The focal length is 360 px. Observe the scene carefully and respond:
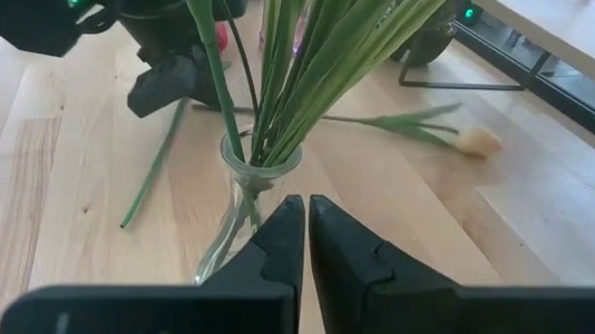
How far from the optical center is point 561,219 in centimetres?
35.0

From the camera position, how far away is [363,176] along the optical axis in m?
0.347

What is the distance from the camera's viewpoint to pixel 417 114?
448 mm

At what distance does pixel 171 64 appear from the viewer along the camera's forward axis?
0.281m

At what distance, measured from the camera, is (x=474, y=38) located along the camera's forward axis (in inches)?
24.84

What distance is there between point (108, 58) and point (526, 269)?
18.97 inches

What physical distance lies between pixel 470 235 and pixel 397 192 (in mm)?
69

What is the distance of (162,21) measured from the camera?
293mm

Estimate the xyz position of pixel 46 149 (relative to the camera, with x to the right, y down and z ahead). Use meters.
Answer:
(-0.220, -0.015, 0.302)

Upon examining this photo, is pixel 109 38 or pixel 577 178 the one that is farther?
pixel 109 38

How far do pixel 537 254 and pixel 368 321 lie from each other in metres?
0.314

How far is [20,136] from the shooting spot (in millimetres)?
307

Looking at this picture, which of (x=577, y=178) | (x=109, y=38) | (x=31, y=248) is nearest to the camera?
(x=31, y=248)

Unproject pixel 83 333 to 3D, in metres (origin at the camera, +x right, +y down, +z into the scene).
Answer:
(-0.021, 0.016, 0.034)

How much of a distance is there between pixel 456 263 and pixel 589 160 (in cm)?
26.5

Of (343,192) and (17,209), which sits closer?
(17,209)

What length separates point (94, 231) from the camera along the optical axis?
253 millimetres

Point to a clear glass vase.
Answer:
(243, 196)
